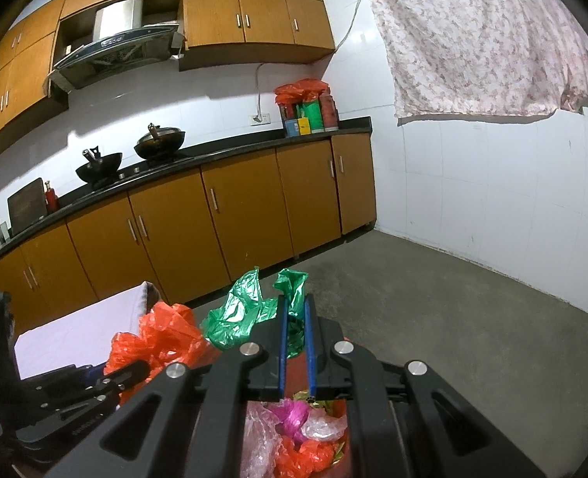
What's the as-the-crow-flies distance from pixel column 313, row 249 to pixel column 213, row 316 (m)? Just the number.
1.52

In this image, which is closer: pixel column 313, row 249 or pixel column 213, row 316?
pixel column 213, row 316

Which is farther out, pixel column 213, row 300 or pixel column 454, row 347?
pixel column 213, row 300

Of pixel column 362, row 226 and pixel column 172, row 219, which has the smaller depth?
pixel column 172, row 219

